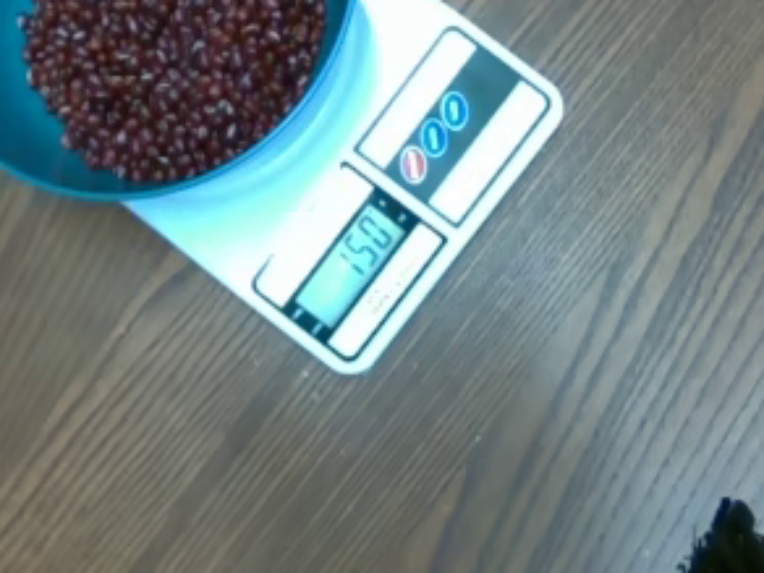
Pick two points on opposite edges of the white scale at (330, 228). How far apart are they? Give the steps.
Actual size: about 15.3 cm
Opposite edges: (240, 298), (463, 16)
Apparent size = sqrt((463 - 240)^2 + (298 - 16)^2) = 360 px
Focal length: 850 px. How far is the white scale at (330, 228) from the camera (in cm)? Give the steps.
Depth = focal length * actual size / apparent size = 850 * 15.3 / 360 = 36.1 cm
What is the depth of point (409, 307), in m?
0.361
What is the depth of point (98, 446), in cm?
39.2
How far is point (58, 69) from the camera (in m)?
0.349
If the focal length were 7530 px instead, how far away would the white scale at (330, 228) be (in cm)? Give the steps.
Depth = focal length * actual size / apparent size = 7530 * 15.3 / 360 = 320.0 cm
